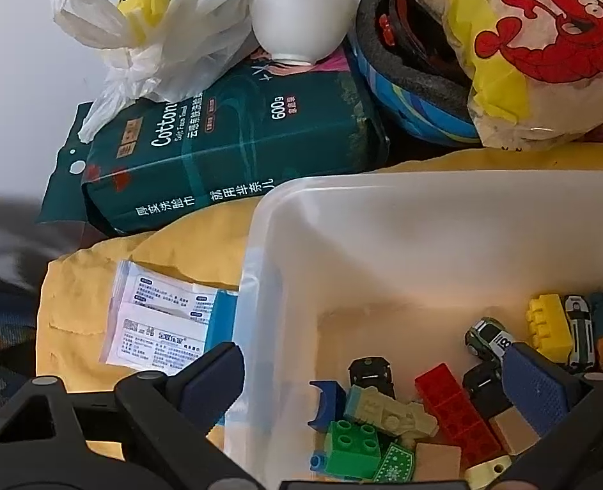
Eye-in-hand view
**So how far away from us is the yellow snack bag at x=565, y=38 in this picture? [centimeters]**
26.9

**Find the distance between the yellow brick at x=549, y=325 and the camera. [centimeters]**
30.9

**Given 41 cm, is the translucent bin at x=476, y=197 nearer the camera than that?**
yes

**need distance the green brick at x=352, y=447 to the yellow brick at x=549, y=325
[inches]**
6.6

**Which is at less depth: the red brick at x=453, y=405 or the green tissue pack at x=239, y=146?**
red brick

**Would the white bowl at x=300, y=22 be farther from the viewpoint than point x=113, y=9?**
yes

